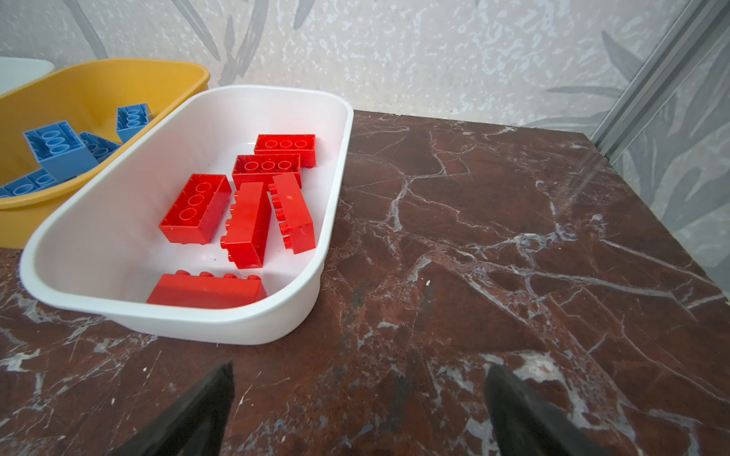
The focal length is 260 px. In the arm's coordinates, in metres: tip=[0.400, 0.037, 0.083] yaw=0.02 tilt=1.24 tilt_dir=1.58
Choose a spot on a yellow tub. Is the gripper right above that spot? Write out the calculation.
Yellow tub: at (80, 94)
Spot straight below the gripper: (347, 420)
Offset right in the picture ~ -0.316 m
Offset up in the picture ~ 0.289 m
Picture right, in the arm's axes = (cos(yaw), sin(yaw)) = (cos(0.02), sin(0.02)) = (1.000, 0.020)
Picture up, in the arm's axes = (-sin(yaw), cos(yaw)) = (-0.020, 1.000)
Move = offset right * picture right + offset up * picture up = -0.316 * (1.000, 0.020) + 0.289 * (-0.020, 1.000) = (-0.322, 0.283) m
Goal = tip + move = (0.400, 0.037) + (-0.322, 0.283) = (0.078, 0.320) m
Distance to move = sqrt((-0.322)**2 + 0.283**2) = 0.429 m
Lined up (within 0.02 m)? 0.429 >= 0.02, so no
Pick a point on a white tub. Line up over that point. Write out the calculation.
White tub: at (100, 254)
Spot straight below the gripper: (347, 420)
Offset right in the picture ~ -0.162 m
Offset up in the picture ~ 0.078 m
Picture right, in the arm's axes = (cos(yaw), sin(yaw)) = (cos(0.02), sin(0.02)) = (1.000, 0.020)
Picture up, in the arm's axes = (-sin(yaw), cos(yaw)) = (-0.020, 1.000)
Move = offset right * picture right + offset up * picture up = -0.162 * (1.000, 0.020) + 0.078 * (-0.020, 1.000) = (-0.164, 0.075) m
Goal = tip + move = (0.400, 0.037) + (-0.164, 0.075) = (0.236, 0.112) m
Distance to move = sqrt((-0.164)**2 + 0.075**2) = 0.180 m
Lined up before moving (within 0.02 m)? 0.180 >= 0.02, so no
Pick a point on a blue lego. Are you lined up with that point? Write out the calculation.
Blue lego: at (133, 116)
Spot straight below the gripper: (347, 420)
Offset right in the picture ~ -0.260 m
Offset up in the picture ~ 0.278 m
Picture right, in the arm's axes = (cos(yaw), sin(yaw)) = (cos(0.02), sin(0.02)) = (1.000, 0.020)
Picture up, in the arm's axes = (-sin(yaw), cos(yaw)) = (-0.020, 1.000)
Move = offset right * picture right + offset up * picture up = -0.260 * (1.000, 0.020) + 0.278 * (-0.020, 1.000) = (-0.266, 0.273) m
Goal = tip + move = (0.400, 0.037) + (-0.266, 0.273) = (0.134, 0.310) m
Distance to move = sqrt((-0.266)**2 + 0.273**2) = 0.381 m
Lined up (within 0.02 m)? 0.381 >= 0.02, so no
